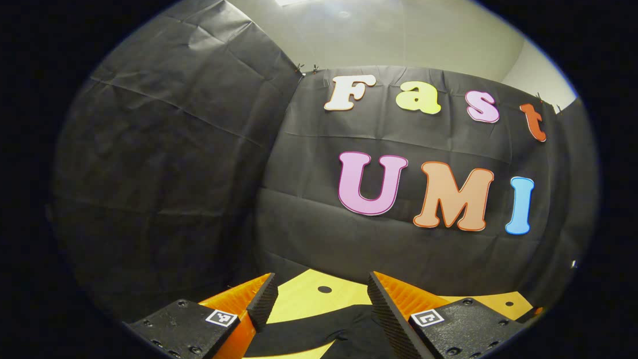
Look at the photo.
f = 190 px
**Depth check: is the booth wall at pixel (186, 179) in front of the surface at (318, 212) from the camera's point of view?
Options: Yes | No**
Yes

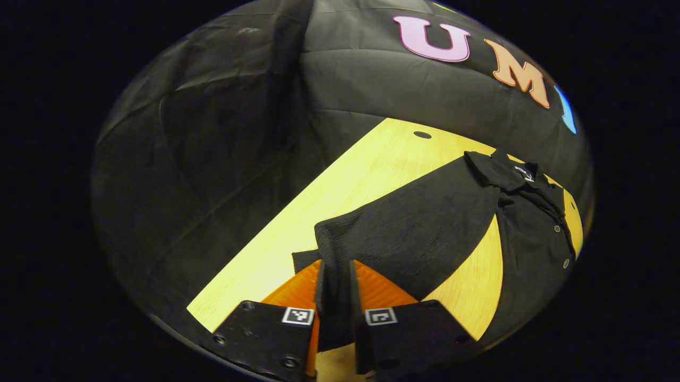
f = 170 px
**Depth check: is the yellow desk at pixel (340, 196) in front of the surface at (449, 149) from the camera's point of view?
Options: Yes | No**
Yes

